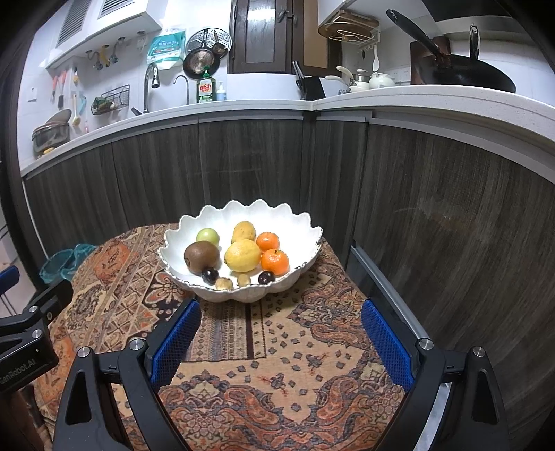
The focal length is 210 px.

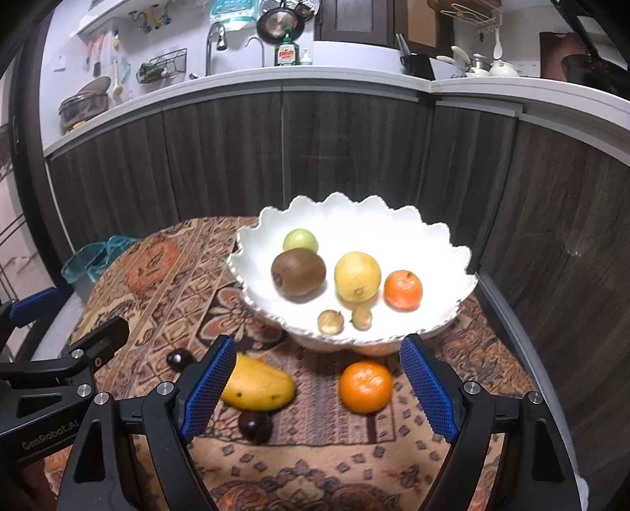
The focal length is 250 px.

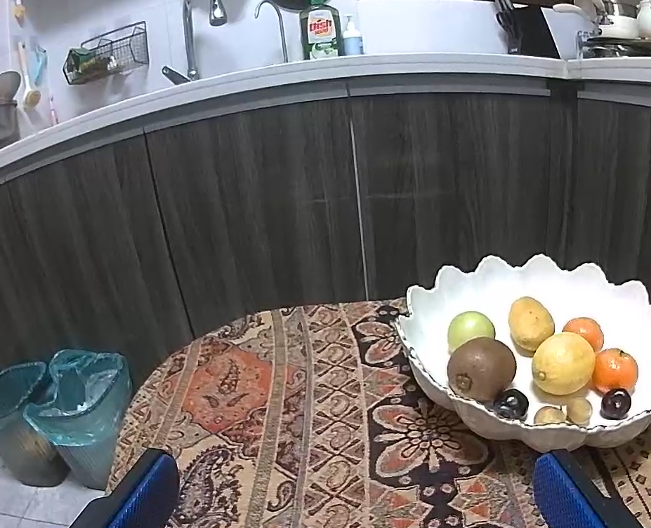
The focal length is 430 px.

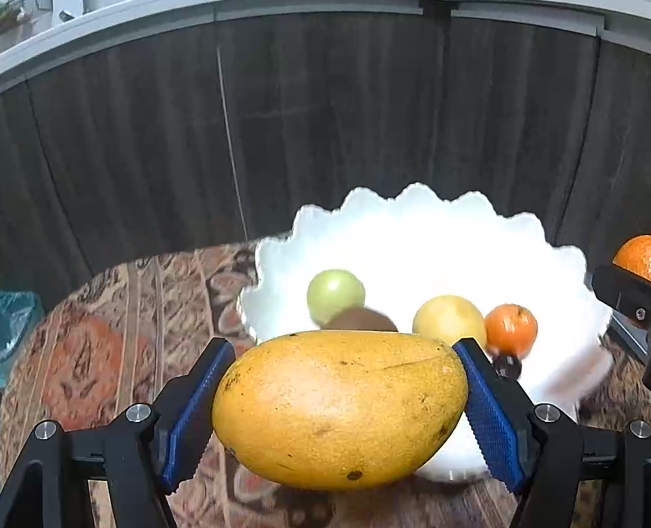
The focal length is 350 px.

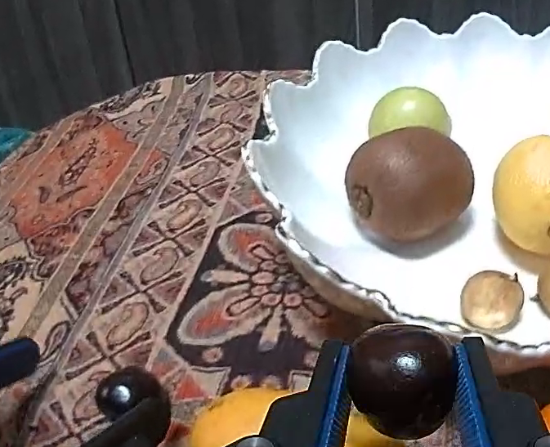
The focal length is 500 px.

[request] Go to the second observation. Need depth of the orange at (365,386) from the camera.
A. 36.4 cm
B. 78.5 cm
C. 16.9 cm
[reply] C
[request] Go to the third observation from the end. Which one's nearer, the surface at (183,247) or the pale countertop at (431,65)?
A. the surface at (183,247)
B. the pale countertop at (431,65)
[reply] B
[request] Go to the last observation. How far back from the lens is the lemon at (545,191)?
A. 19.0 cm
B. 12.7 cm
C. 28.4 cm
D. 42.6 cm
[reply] A
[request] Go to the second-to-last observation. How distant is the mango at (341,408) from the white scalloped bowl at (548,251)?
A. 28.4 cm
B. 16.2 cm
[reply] A
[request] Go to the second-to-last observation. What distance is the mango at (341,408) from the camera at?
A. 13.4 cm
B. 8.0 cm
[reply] B
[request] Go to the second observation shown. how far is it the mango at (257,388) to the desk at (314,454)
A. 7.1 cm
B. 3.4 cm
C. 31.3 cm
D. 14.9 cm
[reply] A
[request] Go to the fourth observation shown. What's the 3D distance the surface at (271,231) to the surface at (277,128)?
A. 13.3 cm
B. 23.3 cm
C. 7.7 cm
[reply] B
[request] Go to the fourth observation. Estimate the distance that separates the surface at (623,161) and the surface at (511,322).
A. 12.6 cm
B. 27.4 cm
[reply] B
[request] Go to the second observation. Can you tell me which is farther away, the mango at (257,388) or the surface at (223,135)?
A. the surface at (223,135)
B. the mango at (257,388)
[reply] A
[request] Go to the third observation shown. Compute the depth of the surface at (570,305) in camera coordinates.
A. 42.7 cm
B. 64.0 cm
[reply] A
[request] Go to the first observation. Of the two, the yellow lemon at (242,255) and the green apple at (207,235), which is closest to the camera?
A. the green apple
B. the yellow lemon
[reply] B
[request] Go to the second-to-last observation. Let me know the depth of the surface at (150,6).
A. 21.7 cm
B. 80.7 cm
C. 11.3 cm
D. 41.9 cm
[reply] D
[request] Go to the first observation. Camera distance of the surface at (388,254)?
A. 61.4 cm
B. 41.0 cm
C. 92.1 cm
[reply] B
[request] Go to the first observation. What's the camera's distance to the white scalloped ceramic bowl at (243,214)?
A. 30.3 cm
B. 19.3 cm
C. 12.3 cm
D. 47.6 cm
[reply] D
